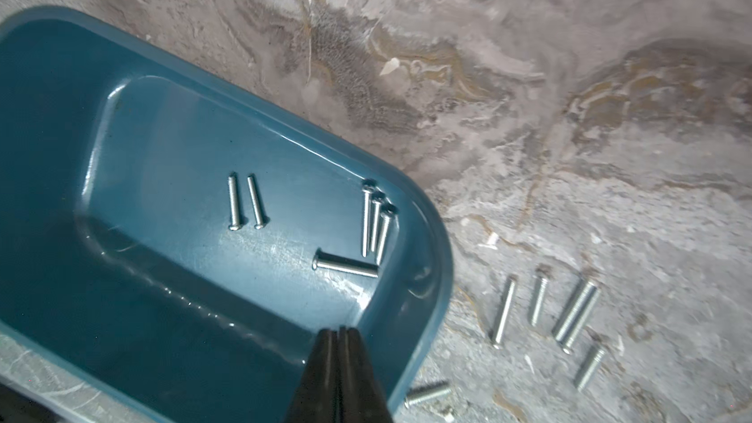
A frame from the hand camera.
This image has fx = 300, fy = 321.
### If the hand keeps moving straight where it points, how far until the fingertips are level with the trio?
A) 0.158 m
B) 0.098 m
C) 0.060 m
B)

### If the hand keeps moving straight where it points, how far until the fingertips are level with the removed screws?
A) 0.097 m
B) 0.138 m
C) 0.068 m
C)

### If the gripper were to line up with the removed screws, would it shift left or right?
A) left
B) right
B)

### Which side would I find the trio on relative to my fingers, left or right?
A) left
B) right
B)

